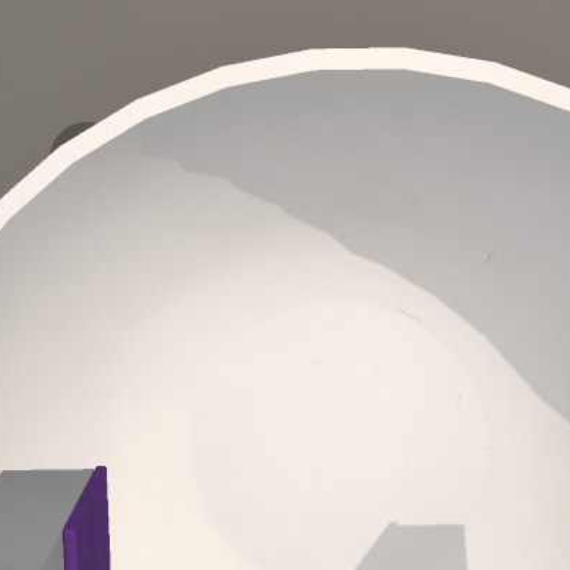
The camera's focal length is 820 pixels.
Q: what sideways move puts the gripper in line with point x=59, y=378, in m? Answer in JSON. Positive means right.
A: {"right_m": -0.050}
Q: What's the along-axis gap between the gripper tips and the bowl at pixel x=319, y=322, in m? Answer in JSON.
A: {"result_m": 0.045}
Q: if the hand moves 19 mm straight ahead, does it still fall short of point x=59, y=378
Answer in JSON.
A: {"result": true}
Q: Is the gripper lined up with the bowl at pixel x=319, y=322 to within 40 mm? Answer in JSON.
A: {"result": true}
